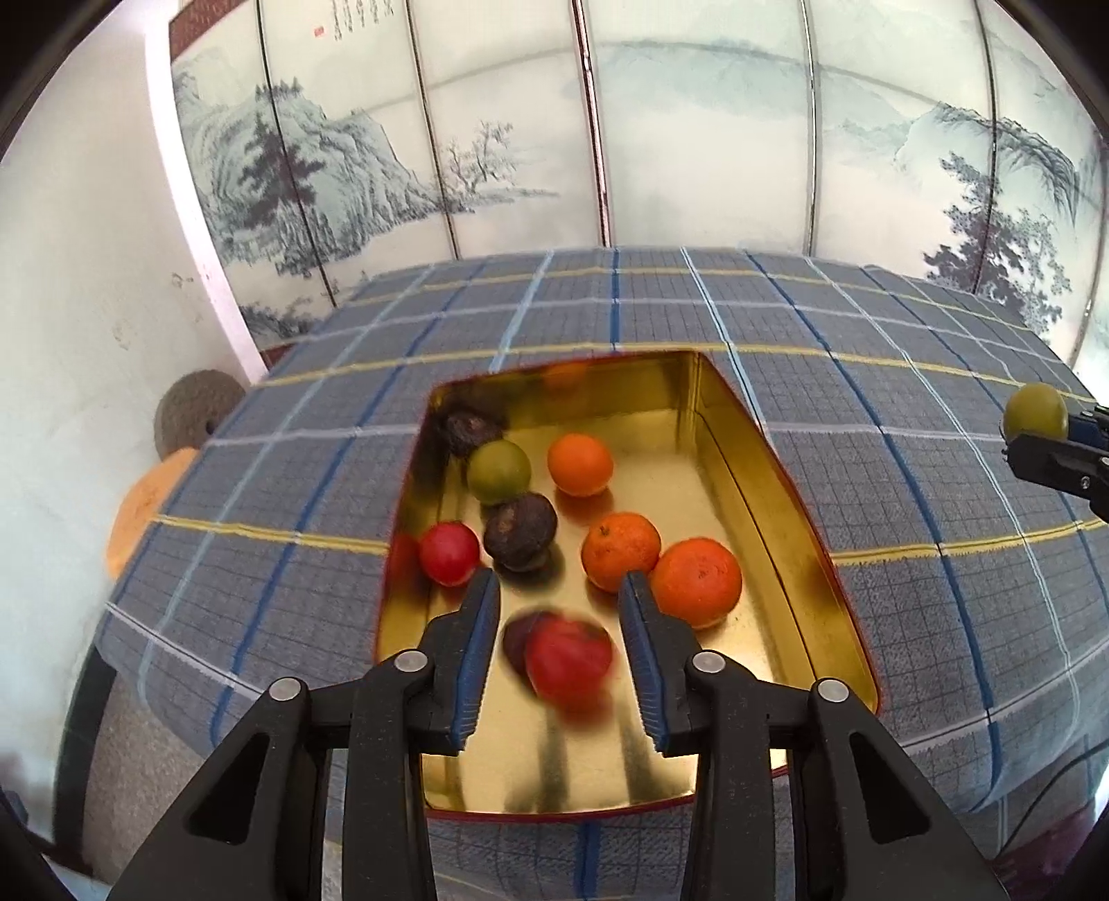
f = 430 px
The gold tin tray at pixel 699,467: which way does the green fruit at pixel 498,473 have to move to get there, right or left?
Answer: right
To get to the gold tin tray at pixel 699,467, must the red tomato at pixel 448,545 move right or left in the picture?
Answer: right
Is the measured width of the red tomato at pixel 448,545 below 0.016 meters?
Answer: no
